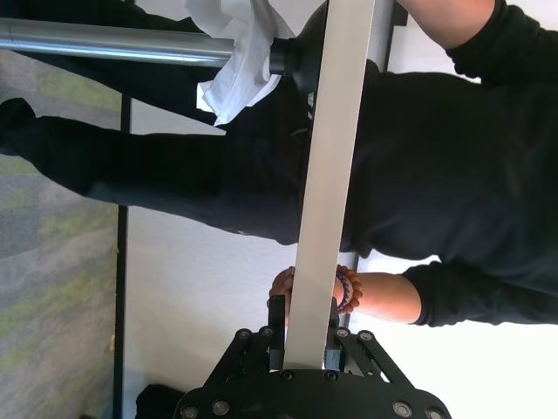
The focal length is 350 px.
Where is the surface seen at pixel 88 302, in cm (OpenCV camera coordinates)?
(-73.1, 34.9, 130.9)

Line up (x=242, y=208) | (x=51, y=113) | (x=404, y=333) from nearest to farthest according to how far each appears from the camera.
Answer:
(x=242, y=208) → (x=51, y=113) → (x=404, y=333)

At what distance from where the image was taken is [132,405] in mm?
1584

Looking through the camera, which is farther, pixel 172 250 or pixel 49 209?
pixel 172 250

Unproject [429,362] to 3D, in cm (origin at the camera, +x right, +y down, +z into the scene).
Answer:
(59.0, 59.3, 133.9)

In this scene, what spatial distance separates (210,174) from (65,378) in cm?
109.5

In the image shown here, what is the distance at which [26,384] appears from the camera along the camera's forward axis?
1069 millimetres

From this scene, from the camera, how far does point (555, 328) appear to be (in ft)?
4.095

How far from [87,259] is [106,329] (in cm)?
36.8

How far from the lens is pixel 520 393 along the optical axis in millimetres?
1299

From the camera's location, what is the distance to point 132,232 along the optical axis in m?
1.455

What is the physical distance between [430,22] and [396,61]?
63.6cm

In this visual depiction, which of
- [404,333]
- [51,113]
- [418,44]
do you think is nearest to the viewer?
[51,113]

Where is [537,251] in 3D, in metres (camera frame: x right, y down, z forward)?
(0.415, 0.065, 0.547)

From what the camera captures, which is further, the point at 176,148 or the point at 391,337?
the point at 391,337

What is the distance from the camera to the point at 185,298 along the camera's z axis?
4.774 ft

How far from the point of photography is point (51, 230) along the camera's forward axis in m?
1.087

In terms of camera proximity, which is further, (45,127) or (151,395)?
(151,395)

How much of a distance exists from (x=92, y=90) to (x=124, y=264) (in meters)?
0.710

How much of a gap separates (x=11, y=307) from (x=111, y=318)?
0.530 metres

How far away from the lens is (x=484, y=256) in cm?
59.9

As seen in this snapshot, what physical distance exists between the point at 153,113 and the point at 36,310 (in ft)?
2.682

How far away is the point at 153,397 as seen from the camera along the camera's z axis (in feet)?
4.752
